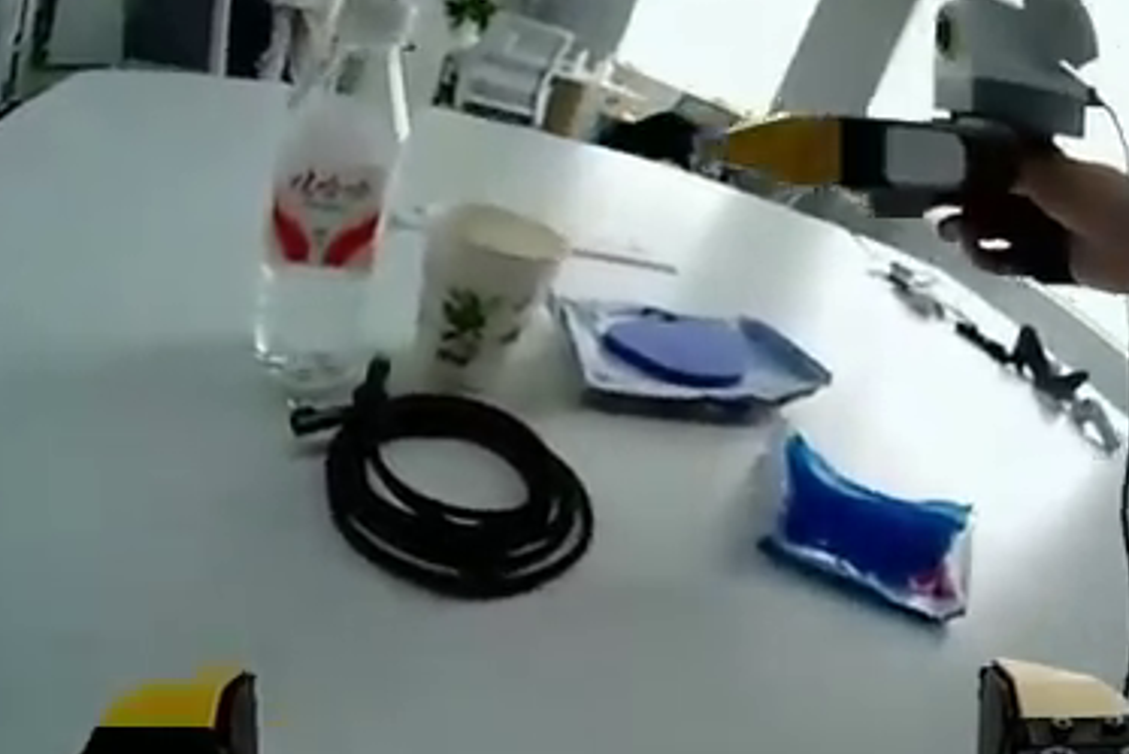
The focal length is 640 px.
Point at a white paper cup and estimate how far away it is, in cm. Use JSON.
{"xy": [491, 258], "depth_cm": 28.5}
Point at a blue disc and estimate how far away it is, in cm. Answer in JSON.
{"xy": [679, 349], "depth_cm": 43.7}
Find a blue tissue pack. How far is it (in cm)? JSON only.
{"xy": [882, 546], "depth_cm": 32.3}
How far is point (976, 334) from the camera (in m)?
1.074
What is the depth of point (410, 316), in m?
0.372
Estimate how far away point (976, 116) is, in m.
0.222
